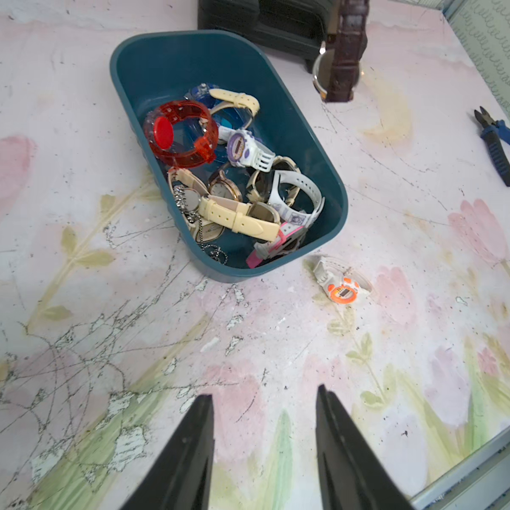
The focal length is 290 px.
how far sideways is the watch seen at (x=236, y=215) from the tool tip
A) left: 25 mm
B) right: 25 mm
A) left: 25 mm
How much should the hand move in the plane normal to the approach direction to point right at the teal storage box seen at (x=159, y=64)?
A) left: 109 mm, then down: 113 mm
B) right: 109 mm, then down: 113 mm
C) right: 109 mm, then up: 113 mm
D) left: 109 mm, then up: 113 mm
D) left: 109 mm, then up: 113 mm
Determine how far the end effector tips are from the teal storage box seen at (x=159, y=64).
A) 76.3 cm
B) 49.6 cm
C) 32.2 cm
C) 32.2 cm
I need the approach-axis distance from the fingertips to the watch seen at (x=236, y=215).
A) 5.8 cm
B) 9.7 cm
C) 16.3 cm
C) 16.3 cm
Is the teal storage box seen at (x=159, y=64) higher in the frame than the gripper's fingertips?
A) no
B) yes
B) yes
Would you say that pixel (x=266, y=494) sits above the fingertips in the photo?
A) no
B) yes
A) no
